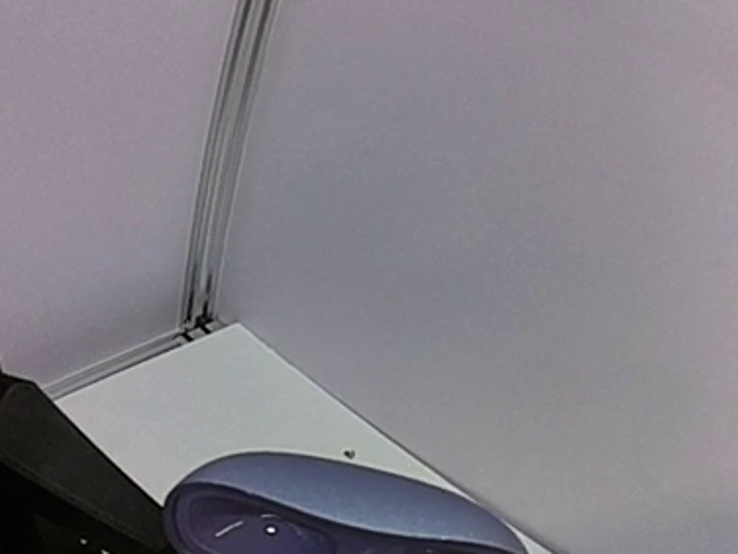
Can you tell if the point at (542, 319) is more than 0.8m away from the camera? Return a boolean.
False
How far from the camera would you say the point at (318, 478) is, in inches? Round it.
About 4in from the camera.
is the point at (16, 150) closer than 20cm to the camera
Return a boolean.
False
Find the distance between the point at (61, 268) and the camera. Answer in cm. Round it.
I'd say 65cm.
